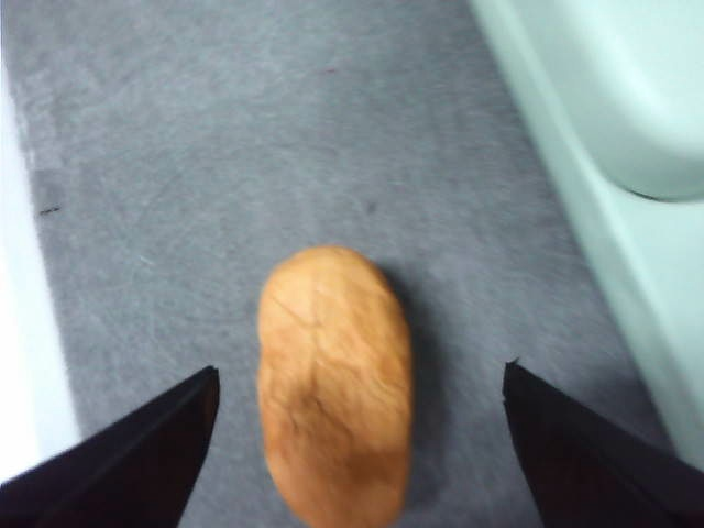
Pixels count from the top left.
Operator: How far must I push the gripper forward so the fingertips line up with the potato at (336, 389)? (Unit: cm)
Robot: 1.0 centimetres or so.
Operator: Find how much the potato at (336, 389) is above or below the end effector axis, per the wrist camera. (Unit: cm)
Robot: I'd say 1.0 centimetres down.
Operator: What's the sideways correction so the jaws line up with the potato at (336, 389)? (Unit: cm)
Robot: My estimate is 0.8 centimetres left.
